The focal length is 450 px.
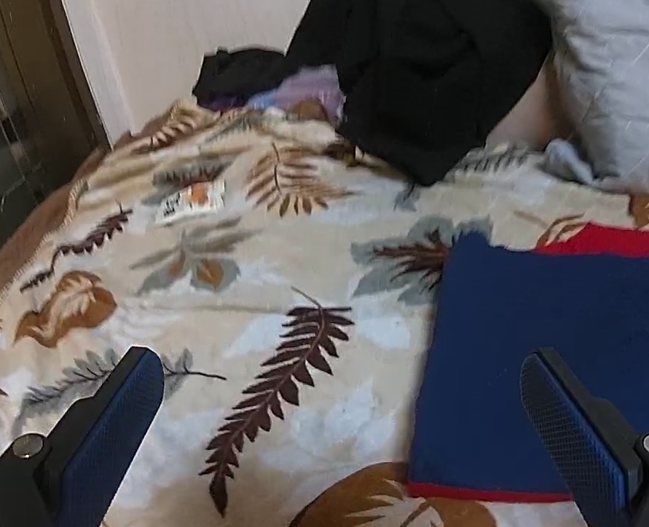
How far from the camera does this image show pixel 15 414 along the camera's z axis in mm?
337

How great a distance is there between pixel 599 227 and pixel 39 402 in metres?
0.588

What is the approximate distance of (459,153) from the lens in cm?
56.2

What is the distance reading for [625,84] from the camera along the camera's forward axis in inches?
15.89

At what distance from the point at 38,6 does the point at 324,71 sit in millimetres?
825

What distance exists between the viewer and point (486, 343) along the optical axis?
0.315 metres

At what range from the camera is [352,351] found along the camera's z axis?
1.201 feet

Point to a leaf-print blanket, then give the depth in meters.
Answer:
(269, 279), 0.453 meters

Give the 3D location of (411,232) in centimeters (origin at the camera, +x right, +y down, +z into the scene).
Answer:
(9.3, -3.3, 47.5)

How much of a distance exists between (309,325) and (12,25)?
3.536ft

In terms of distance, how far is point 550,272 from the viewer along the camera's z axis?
36.6 centimetres

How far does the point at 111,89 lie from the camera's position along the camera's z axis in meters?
1.128

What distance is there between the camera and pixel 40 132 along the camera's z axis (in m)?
0.966

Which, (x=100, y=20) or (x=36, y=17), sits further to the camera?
(x=100, y=20)

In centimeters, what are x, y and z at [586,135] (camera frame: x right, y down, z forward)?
(31.8, -15.0, 45.8)

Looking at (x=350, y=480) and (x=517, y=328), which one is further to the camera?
(x=517, y=328)

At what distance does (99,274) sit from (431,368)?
40.6 cm

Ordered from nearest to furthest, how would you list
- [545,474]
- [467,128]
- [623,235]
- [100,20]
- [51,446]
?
[51,446]
[545,474]
[623,235]
[467,128]
[100,20]
